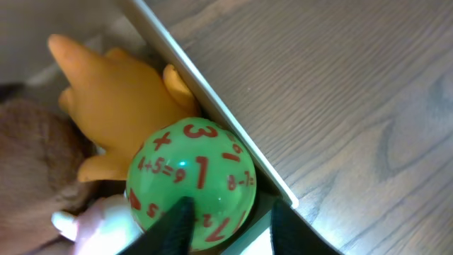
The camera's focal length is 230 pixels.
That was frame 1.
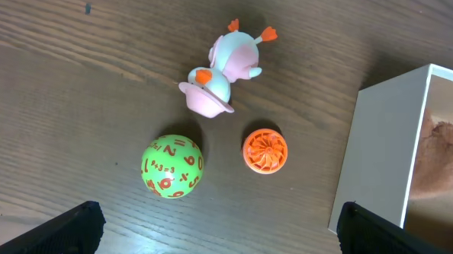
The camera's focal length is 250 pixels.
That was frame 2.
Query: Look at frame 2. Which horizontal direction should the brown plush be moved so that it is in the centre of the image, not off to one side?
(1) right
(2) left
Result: 2
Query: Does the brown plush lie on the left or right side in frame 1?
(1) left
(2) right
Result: 1
